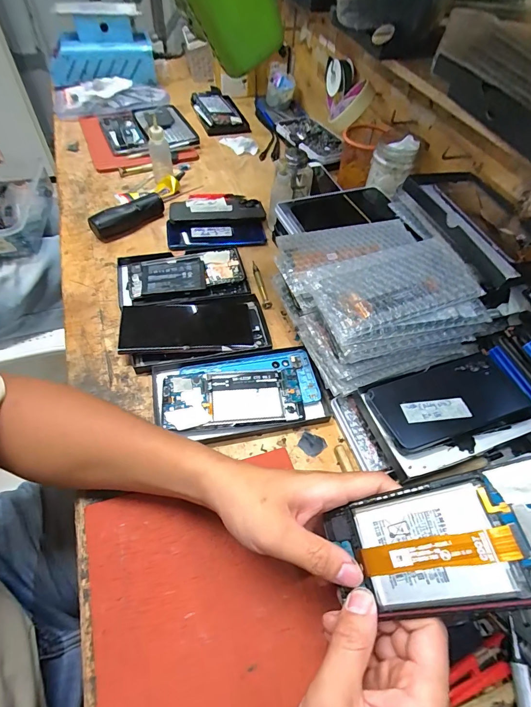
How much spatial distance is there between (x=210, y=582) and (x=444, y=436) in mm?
256

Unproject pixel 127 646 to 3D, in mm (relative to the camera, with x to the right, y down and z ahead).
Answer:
(-108, 229, 261)

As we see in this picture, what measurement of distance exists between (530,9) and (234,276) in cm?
56.2

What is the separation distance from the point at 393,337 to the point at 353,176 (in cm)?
43.7

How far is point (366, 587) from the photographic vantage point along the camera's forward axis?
0.744 feet

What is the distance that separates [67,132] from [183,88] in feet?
1.164

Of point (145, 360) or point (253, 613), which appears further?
point (145, 360)

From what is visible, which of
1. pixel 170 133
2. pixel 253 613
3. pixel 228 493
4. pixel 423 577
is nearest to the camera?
pixel 423 577

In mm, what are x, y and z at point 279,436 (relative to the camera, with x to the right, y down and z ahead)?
(16, 93, 385)

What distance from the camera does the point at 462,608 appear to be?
0.197 meters

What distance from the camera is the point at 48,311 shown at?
73.8cm

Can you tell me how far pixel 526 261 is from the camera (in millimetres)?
388

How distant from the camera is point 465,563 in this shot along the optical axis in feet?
0.664

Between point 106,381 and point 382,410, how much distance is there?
0.309m

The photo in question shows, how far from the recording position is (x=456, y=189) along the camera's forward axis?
17.87 inches

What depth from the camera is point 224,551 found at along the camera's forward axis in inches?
12.17

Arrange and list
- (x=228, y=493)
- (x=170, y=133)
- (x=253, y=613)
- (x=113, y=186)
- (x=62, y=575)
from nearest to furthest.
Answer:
1. (x=228, y=493)
2. (x=253, y=613)
3. (x=62, y=575)
4. (x=113, y=186)
5. (x=170, y=133)

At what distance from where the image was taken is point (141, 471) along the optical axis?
28.6 centimetres

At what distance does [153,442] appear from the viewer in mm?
291

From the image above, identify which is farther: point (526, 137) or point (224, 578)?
point (526, 137)

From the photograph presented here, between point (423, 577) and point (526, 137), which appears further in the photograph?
point (526, 137)

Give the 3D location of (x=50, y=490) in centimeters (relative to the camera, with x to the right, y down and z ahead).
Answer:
(-27.4, 17.6, 43.9)

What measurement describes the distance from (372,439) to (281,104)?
814 millimetres
